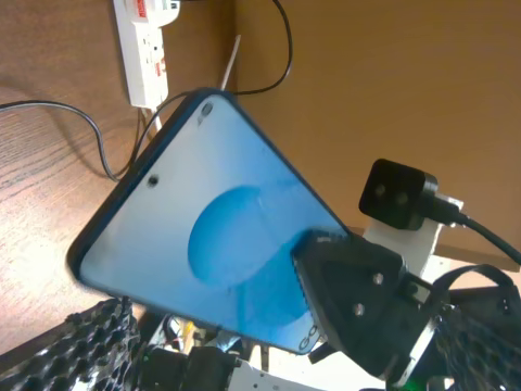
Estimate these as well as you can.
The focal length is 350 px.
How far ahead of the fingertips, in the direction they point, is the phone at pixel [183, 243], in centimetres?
Around 3.4 centimetres forward.
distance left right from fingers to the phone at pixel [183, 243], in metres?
Best guess: 0.038 metres left.
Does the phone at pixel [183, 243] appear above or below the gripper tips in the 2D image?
The phone at pixel [183, 243] appears above the gripper tips in the 2D image.
